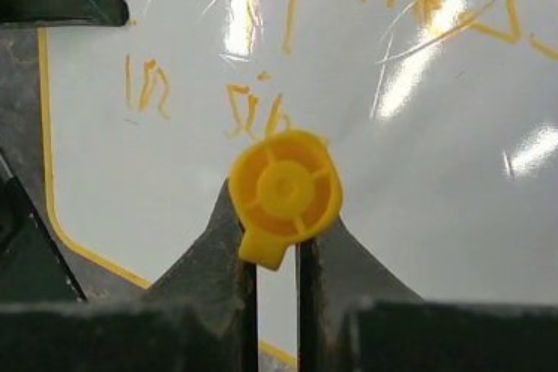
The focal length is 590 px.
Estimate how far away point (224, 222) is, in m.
0.112
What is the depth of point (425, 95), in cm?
23.9
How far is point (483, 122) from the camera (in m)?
0.228
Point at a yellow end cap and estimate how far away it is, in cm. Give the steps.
Location: (282, 182)
Edge pixels: (277, 136), (293, 244)
Size in the image = √((293 - 277)² + (244 - 136)²) = 109 px
Real size ≈ 1.6 cm
Depth = focal length · real size / size in the image = 590 · 1.6 / 109 = 8.7 cm
